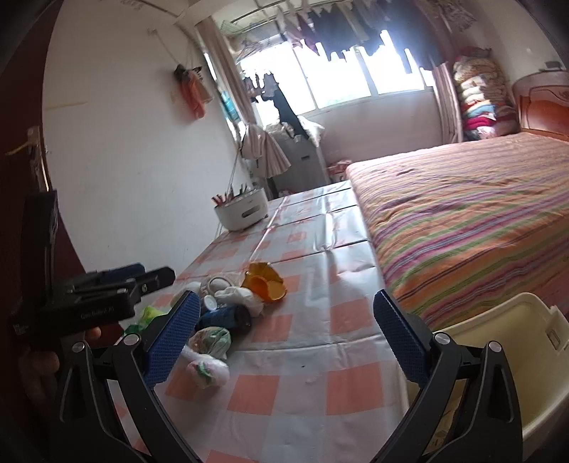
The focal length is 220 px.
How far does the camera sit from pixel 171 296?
19.59 inches

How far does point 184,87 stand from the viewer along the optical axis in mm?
1046

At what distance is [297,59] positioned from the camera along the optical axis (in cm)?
212.4

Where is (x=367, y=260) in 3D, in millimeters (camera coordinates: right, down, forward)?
(146, 49, 373)

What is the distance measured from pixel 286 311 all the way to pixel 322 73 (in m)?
2.828

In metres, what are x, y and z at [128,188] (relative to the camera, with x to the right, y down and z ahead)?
(-0.621, -0.177, 0.689)

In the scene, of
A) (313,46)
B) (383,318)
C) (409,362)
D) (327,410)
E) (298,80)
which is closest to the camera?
(409,362)

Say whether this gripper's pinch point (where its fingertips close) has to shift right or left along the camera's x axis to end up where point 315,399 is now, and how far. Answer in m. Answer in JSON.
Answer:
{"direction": "right", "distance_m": 0.029}

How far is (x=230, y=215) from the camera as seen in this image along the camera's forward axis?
797 millimetres

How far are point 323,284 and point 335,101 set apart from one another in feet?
8.631

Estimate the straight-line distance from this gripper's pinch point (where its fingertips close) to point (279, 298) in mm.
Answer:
228

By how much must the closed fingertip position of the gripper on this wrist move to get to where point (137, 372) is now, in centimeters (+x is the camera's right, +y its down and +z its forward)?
(-4.7, 0.7, -8.4)

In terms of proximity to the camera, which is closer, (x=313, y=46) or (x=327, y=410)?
(x=327, y=410)

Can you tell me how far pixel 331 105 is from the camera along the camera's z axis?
230.4 centimetres

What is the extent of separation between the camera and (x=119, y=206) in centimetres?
63.7

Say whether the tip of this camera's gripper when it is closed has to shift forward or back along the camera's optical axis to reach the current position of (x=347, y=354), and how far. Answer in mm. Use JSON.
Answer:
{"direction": "forward", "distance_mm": 83}

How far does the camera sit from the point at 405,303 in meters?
0.275

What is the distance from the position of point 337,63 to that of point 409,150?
141.3 centimetres

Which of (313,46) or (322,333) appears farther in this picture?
(313,46)

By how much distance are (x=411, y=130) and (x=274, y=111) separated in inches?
66.55

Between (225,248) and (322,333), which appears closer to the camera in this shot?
(322,333)

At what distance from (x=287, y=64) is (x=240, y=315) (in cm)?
294.1

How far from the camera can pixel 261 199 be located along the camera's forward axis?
2.781 feet

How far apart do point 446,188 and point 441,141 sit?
244.4cm

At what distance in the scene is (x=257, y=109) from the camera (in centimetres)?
187.3

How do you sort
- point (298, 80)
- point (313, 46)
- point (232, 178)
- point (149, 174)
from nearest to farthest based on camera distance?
1. point (149, 174)
2. point (232, 178)
3. point (313, 46)
4. point (298, 80)

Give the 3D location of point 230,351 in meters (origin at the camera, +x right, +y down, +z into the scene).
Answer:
(-0.078, 0.168, 0.273)
